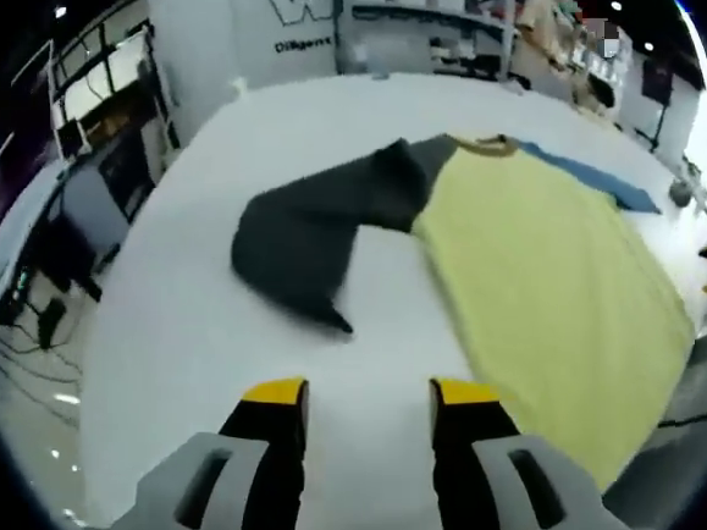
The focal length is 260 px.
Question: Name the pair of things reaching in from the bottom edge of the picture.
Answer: gripper fingers

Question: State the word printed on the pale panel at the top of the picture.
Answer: Diligent

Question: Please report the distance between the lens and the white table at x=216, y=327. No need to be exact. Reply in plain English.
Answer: Estimated at 6 inches.

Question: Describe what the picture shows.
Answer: A long-sleeved shirt with a yellow-green body, one dark sleeve and one blue sleeve lies on a white table in front of a gripper.

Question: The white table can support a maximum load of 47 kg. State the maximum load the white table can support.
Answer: The white table can support a maximum load of 47 kg.

